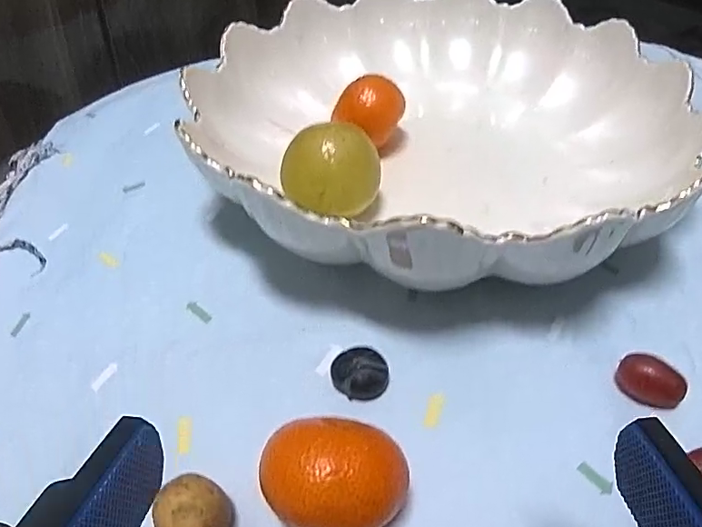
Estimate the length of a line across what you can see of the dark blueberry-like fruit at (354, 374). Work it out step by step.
Real span ≈ 2.2 cm
Endpoints: (331, 374), (389, 374)
Span in the image = 389 − 331 = 58 px
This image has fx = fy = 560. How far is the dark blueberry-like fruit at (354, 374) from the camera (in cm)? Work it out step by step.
Distance = focal length × real span ÷ span in the image = 560 × 2.2 ÷ 58 = 21.2 cm
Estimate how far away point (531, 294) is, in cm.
24.6
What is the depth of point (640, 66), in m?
0.309
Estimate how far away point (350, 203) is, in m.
0.255
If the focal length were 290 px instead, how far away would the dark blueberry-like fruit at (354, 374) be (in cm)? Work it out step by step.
Distance = focal length × real span ÷ span in the image = 290 × 2.2 ÷ 58 = 11.0 cm
